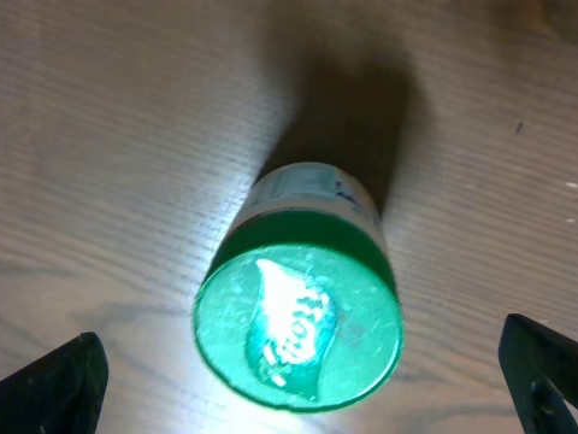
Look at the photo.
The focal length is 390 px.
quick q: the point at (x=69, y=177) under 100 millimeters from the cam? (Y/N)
N
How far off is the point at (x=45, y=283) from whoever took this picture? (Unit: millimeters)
roughly 231 millimeters
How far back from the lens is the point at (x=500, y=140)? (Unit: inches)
roughly 6.8 inches
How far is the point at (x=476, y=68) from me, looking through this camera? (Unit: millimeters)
roughly 163 millimeters
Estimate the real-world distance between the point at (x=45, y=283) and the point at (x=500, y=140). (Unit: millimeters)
roughly 257 millimeters
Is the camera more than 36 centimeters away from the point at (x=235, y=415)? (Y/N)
N
